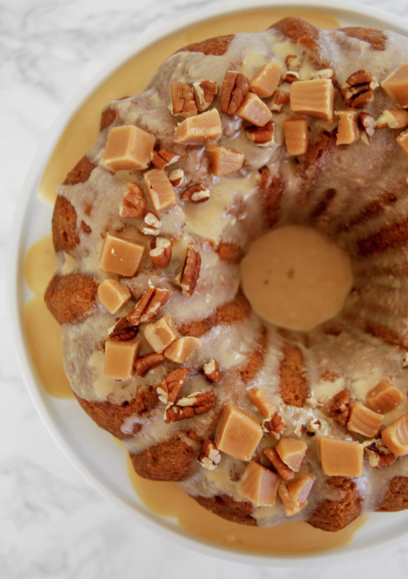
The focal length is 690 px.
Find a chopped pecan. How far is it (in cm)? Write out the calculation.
Pixel: (189, 271)
Edge pixels: (185, 295), (195, 246)
Span in the image = √((195 - 185)² + (295 - 246)²) = 50 px
Physical span ≈ 2.2 cm
Distance = focal length × physical span / span in the image = 690 × 2.2 / 50 = 30.4 cm
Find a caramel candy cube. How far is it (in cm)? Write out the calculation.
Pixel: (238, 433)
Edge pixels: (232, 402), (244, 460)
Span in the image = √((244 - 232)² + (460 - 402)²) = 59 px
Physical span ≈ 2.6 cm
Distance = focal length × physical span / span in the image = 690 × 2.6 / 59 = 30.4 cm
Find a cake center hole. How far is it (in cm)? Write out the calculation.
Pixel: (296, 277)
Edge pixels: (242, 264), (349, 290)
Span in the image = √((349 - 242)² + (290 - 264)²) = 110 px
Physical span ≈ 6.3 cm
Distance = focal length × physical span / span in the image = 690 × 6.3 / 110 = 39.5 cm
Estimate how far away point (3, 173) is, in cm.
39.9
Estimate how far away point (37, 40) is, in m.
0.405
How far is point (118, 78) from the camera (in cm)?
36.1
